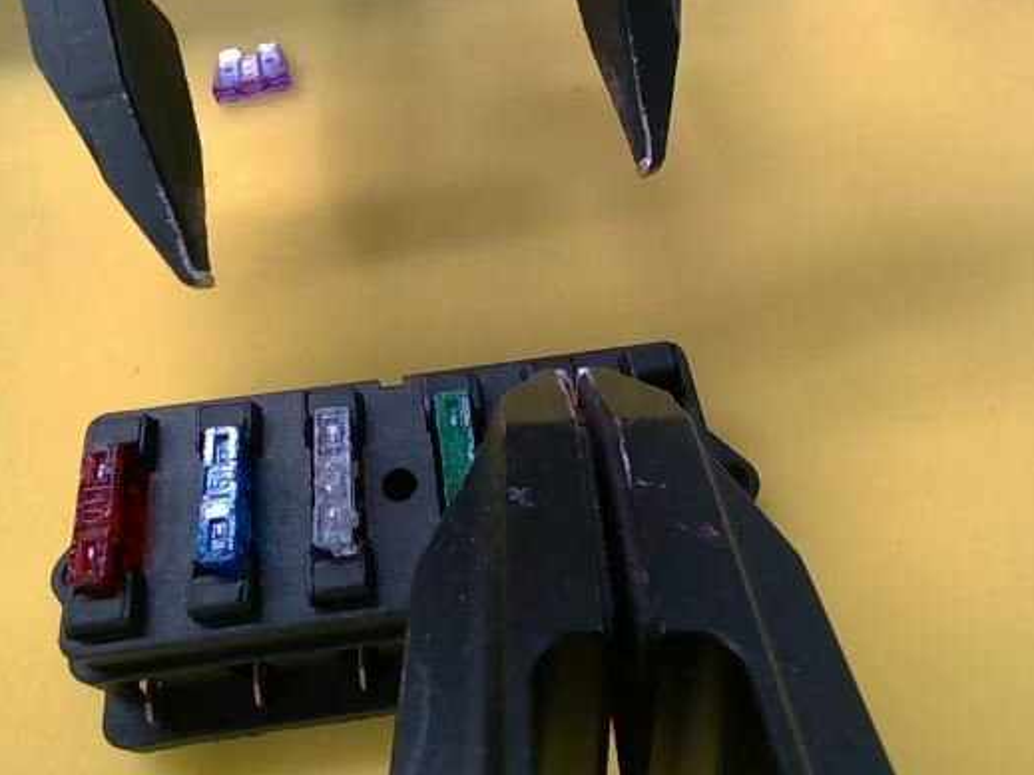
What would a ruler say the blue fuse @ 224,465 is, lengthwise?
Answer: I make the blue fuse @ 224,465 about 2 centimetres.
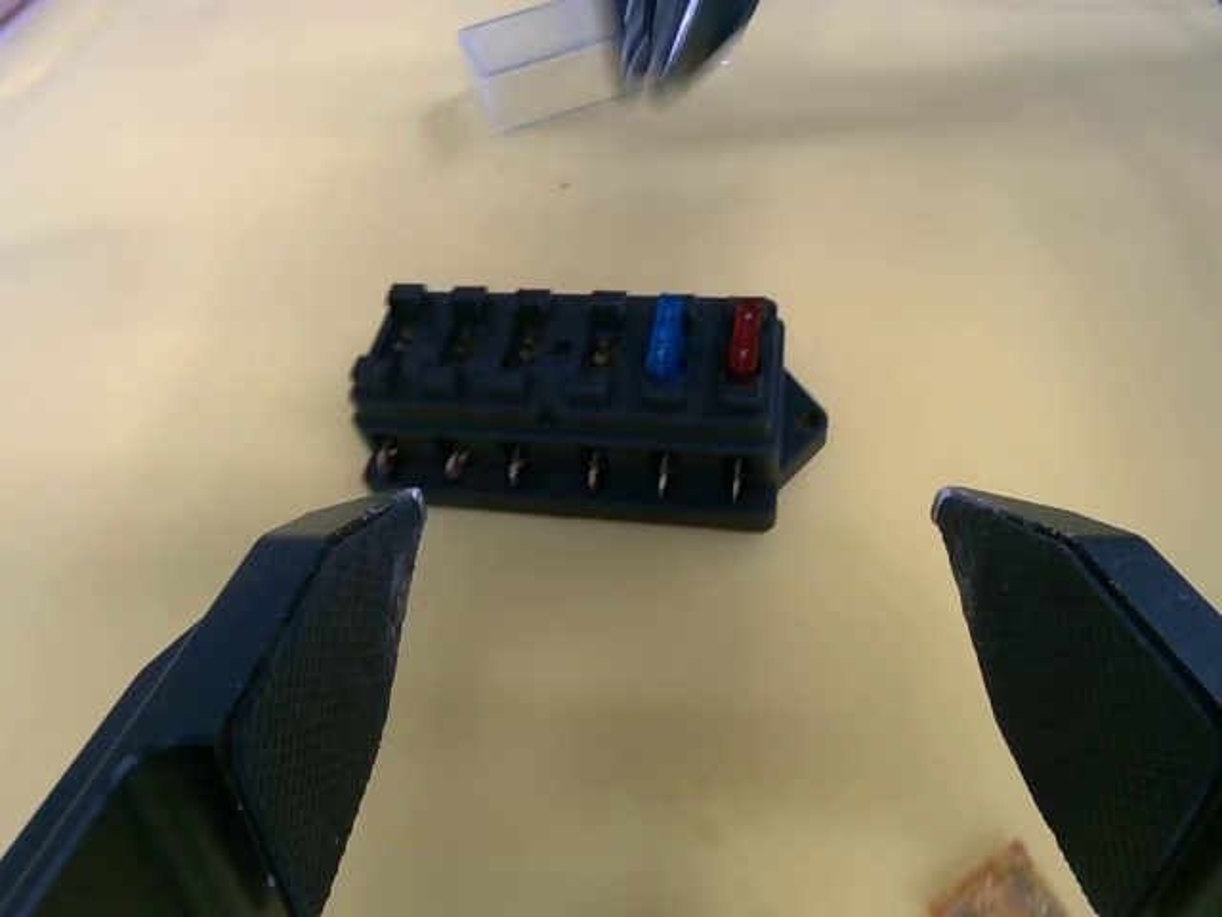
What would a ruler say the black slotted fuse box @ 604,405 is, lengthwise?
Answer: I make the black slotted fuse box @ 604,405 about 10 centimetres.
